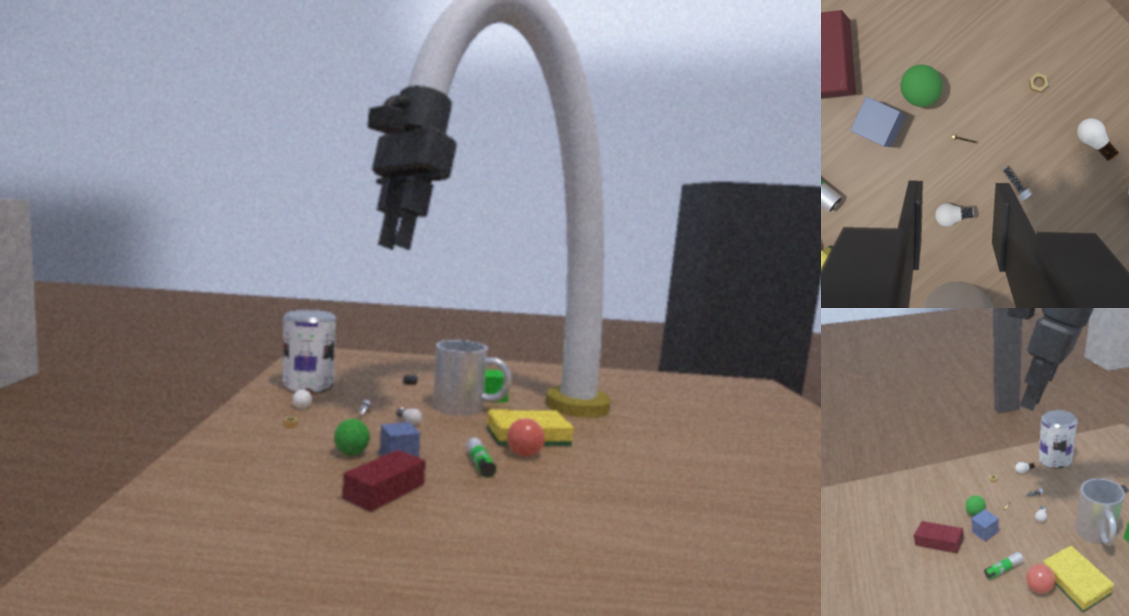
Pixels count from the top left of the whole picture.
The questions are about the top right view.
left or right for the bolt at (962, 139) Right, I think.
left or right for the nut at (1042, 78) Right, I think.
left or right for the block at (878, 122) Left, I think.
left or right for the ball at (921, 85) Left, I think.
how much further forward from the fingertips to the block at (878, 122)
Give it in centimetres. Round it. 20 centimetres.
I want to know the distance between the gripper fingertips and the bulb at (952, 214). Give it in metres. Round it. Looks like 0.21 metres.
